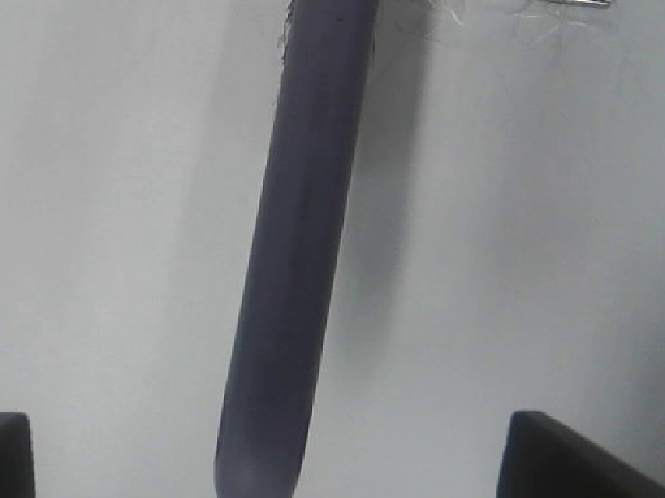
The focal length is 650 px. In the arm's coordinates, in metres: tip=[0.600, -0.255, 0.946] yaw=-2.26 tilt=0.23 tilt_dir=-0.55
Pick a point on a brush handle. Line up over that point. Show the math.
Brush handle: pixel (276, 354)
Going straight down, the gripper lands at: (269, 359)
Offset right in the image ~ 0.002 m
Offset up in the image ~ 0.001 m
Image right, in the arm's axes = (cos(yaw), sin(yaw)) = (cos(-2.26), sin(-2.26)) = (-0.636, -0.772)
Image up, in the arm's axes = (-sin(yaw), cos(yaw)) = (0.772, -0.636)
Move = offset right * image right + offset up * image up = 0.002 * (-0.636, -0.772) + 0.001 * (0.772, -0.636) = (-0.001, -0.002) m
New position = tip + move = (0.600, -0.255) + (-0.001, -0.002) = (0.599, -0.257) m
Length of the move = sqrt((-0.001)**2 + (-0.002)**2) = 0.002 m
Lined up before moving (within 0.02 m)? 0.002 < 0.02, so yes
